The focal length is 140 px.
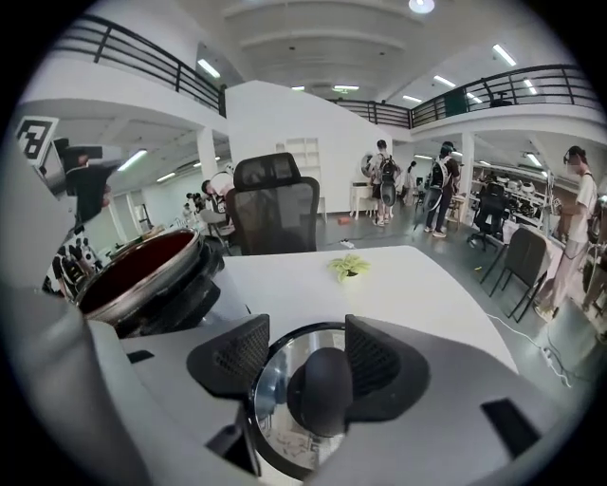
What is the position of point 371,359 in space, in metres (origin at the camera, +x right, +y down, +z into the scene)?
(0.040, 0.071, 0.071)

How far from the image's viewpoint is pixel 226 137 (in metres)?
2.841

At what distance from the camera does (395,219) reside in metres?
3.133

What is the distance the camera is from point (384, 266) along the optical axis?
39.4 centimetres

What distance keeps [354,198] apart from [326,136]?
1609mm

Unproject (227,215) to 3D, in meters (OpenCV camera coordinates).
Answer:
(-1.379, -0.511, 2.247)

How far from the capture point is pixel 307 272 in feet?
1.352

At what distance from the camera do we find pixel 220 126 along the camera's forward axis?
96.16 inches

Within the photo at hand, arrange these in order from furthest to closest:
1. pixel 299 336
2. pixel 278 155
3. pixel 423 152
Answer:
pixel 423 152 > pixel 278 155 > pixel 299 336

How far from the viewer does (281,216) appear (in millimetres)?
757

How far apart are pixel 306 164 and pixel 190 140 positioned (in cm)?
309.7

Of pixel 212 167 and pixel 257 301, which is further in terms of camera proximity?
pixel 212 167

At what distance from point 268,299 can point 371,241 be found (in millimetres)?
2286

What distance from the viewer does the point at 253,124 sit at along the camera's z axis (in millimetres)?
2674

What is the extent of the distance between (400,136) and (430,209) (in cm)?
384.8

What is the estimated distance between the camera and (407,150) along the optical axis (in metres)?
4.003

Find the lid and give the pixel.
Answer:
[276, 418]

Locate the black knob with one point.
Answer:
(322, 389)

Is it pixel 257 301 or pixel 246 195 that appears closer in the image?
pixel 257 301
